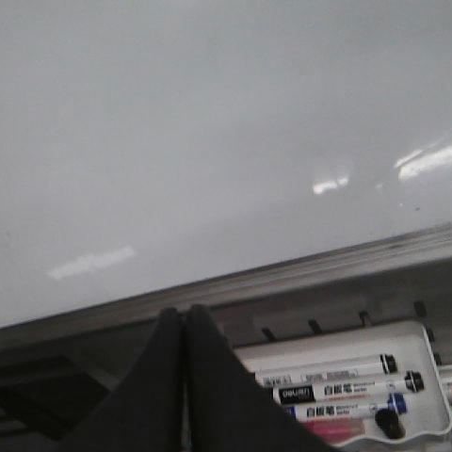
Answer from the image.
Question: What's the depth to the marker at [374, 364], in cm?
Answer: Looks like 36.0 centimetres.

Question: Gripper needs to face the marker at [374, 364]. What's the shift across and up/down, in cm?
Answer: Slide 15.1 centimetres to the right and 16.3 centimetres down.

